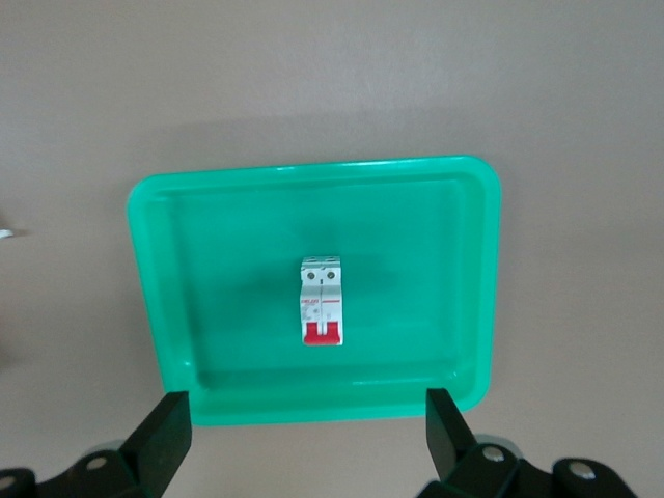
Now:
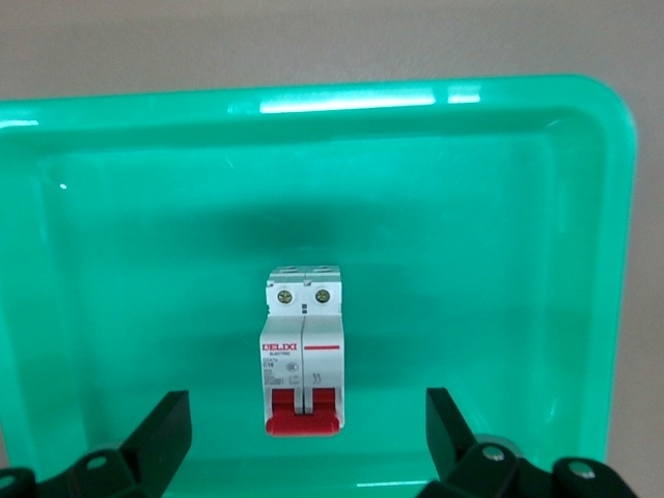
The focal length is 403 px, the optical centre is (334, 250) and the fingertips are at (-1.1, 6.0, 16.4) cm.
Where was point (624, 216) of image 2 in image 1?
[495, 229]
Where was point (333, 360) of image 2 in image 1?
[336, 307]
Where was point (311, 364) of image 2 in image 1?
[326, 309]
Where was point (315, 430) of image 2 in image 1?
[328, 341]
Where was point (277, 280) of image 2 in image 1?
[306, 266]
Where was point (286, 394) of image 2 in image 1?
[313, 324]
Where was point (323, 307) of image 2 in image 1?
[331, 281]
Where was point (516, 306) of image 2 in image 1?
[443, 276]
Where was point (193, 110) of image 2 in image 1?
[258, 178]
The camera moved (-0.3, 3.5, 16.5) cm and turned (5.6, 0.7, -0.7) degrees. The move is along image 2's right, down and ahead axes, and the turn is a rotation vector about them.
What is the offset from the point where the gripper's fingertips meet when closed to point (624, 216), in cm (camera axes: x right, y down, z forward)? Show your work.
Same point in image 1: (495, 229)
Lens distortion: small
Without the rotation = (495, 229) rotated by (-5.6, -0.7, 0.7) degrees = (489, 270)
Shift in x = 489 - 624 = -135 px
Pixels from centre = 489 - 334 = 155 px
Depth = (focal length * move right - pixels from centre * move ahead) / shift = (403 * (-0.3) - 155 * 16.5) / (-135) = (-120.9 - 2557.5) / (-135) = -2678.4 / (-135) = 19.8 cm
Right of the camera ~ 14.4 cm
Down from the camera ~ -1.7 cm
Offset = (right, down, depth) - fingertips = (14.4, -1.7, 19.8) - (-1.1, 6.0, 16.4) = (15.5, -7.7, 3.4) cm
Is that point where the fingertips would close? no
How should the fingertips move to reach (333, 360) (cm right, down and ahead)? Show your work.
Same point in image 1: (336, 307)
Lens distortion: small
Without the rotation = (336, 307) rotated by (-5.6, -0.7, 0.7) degrees = (330, 348)
Shift in y = 348 - 360 = -12 px
Pixels from centre = 348 - 250 = 98 px
Depth = (focal length * move down - pixels from centre * move ahead) / shift = (403 * 3.5 - 98 * 16.5) / (-12) = (1410.5 - 1617) / (-12) = -206.5 / (-12) = 17.2 cm
Right of the camera = (x - centre x) * depth / focal length = (333 - 334) * 17.2 / 403 = 0.0 cm
Down from the camera = (y - centre y) * depth / focal length = (360 - 250) * 17.2 / 403 = 4.7 cm
Offset = (right, down, depth) - fingertips = (0.0, 4.7, 17.2) - (-1.1, 6.0, 16.4) = (1.1, -1.3, 0.8) cm
Is that point where the fingertips would close? maybe
